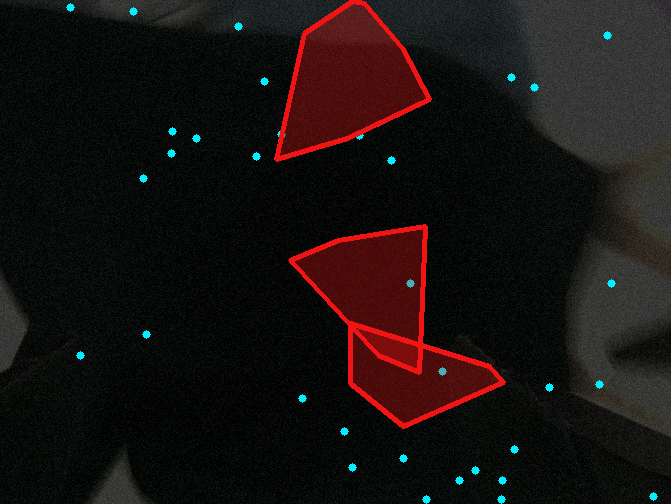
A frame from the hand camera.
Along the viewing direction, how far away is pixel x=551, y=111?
In this image, the depth of pixel x=551, y=111 is roughly 66.2cm.
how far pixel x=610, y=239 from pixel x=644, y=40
Straight-line distance, pixel x=610, y=239 to pixel x=644, y=40: 61.5cm.
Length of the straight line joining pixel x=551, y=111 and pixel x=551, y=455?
The estimated distance from pixel x=551, y=455 to pixel x=551, y=111 is 62.8cm.
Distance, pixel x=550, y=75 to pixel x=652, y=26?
Measured in 3D, the distance from pixel x=550, y=75 to pixel x=652, y=26 is 14.1cm.
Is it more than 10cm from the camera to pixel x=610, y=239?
Yep.
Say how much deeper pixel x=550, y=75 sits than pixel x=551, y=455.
Relative to pixel x=551, y=455, pixel x=550, y=75 is further back by 59.1cm.
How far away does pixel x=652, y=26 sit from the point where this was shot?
Pixel x=652, y=26 sits 71.4cm from the camera.
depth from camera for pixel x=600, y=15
In this image, the depth of pixel x=600, y=15 is roughly 73.0cm.
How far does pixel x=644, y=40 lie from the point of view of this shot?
The depth of pixel x=644, y=40 is 70.9cm.
